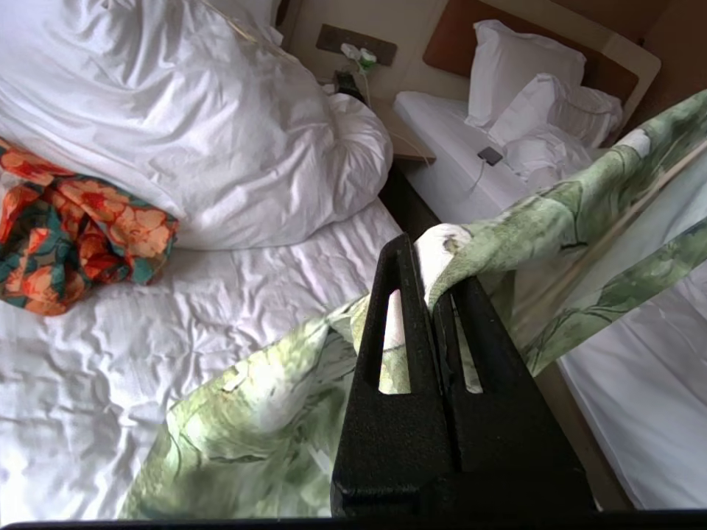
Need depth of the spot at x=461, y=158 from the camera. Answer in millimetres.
About 1734 millimetres

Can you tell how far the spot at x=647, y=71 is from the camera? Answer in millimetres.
About 2186 millimetres

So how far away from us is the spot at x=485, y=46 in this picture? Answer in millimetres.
About 1909 millimetres

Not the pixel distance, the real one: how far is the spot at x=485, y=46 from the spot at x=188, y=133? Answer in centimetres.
About 152.2 centimetres

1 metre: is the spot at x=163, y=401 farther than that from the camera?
No

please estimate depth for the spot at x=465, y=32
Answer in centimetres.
About 194.4 centimetres

